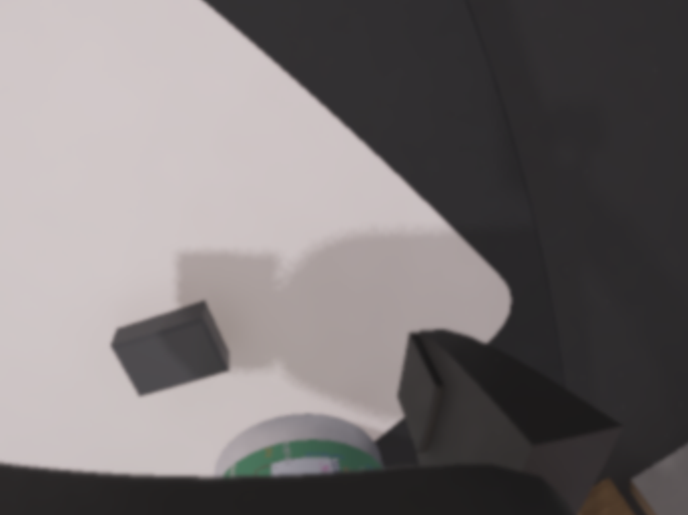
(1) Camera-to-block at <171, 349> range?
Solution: 6.8 inches, roughly.
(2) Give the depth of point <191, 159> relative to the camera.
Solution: The depth is 6.4 inches.
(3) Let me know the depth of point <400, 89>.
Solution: 6.6 inches.
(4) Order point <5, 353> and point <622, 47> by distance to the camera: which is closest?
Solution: The nearer one is point <5, 353>.
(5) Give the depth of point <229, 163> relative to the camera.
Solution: The camera is 6.5 inches from point <229, 163>.
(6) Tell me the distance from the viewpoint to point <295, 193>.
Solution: 6.8 inches, roughly.
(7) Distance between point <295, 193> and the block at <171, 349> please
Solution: Best guess: 2.5 inches.
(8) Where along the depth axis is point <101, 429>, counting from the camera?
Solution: Its depth is about 7.8 inches.
